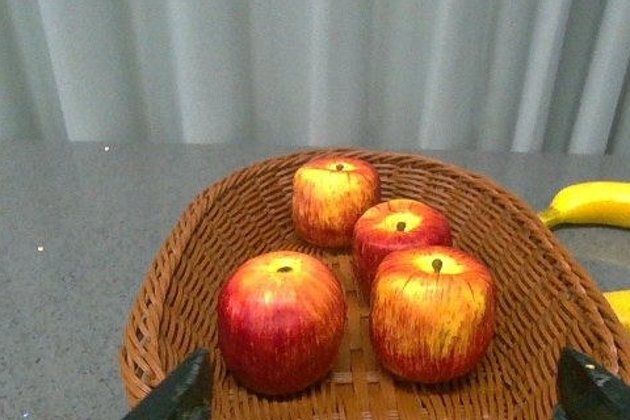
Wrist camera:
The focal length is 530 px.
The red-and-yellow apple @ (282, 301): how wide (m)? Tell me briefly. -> Something like 0.065 meters.
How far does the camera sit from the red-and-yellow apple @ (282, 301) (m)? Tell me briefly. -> Depth: 0.257 meters.
